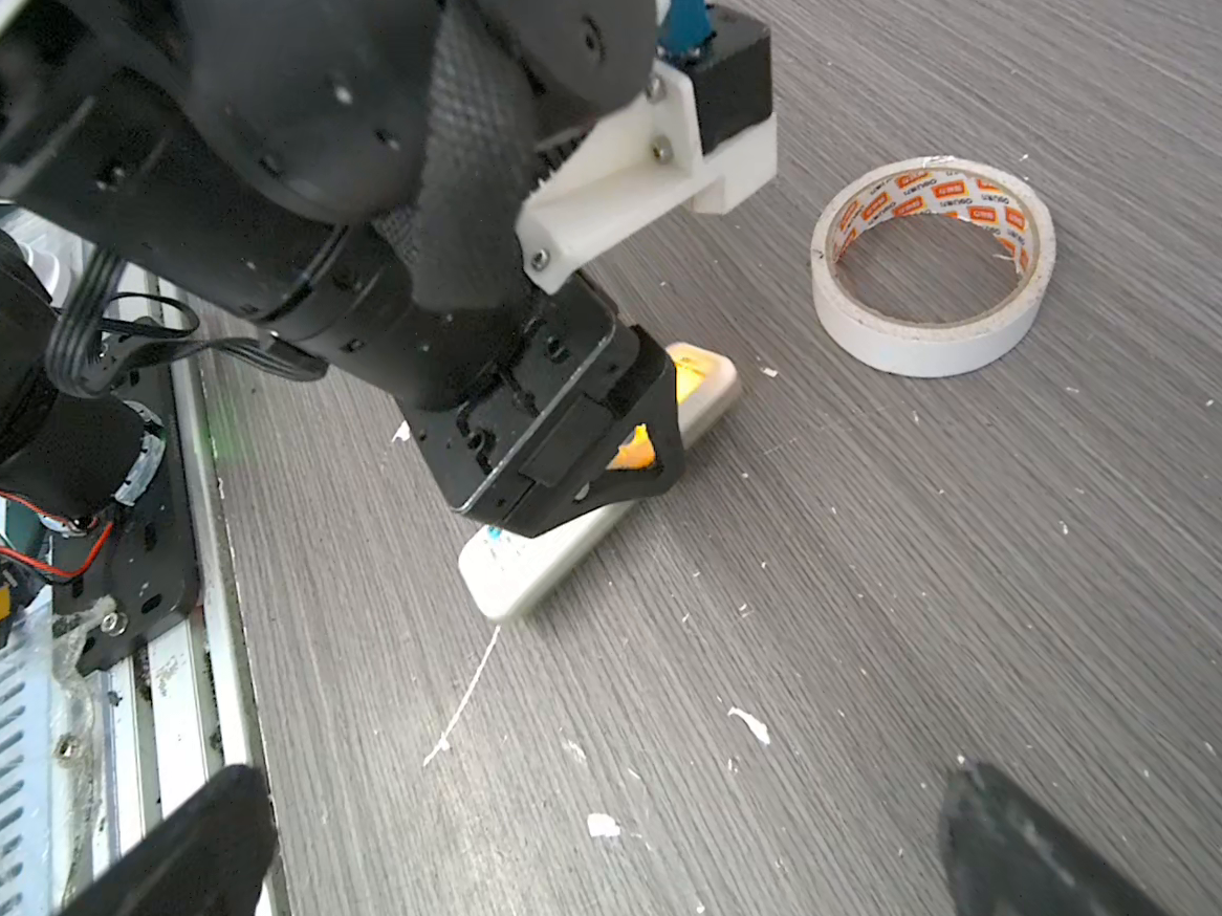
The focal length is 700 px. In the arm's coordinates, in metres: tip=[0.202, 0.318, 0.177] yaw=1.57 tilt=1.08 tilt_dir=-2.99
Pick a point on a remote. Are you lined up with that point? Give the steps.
Remote: pixel (531, 572)
Going straight down, the gripper lands at: (747, 859)
Error right in the image ≈ -0.072 m
Error up in the image ≈ 0.091 m
Image right, in the arm's axes = (cos(yaw), sin(yaw)) = (cos(1.57), sin(1.57)) = (0.001, 1.000)
Image up, in the arm's axes = (-sin(yaw), cos(yaw)) = (-1.000, 0.001)
Move = error right · image right + error up · image up = -0.072 · (0.001, 1.000) + 0.091 · (-1.000, 0.001) = (-0.091, -0.072) m
Goal = tip + move = (0.202, 0.318) + (-0.091, -0.072) = (0.111, 0.246) m
Distance to move = √((-0.091)² + (-0.072)²) = 0.116 m
Lined up (within 0.02 m)? 0.116 ≥ 0.02, so no
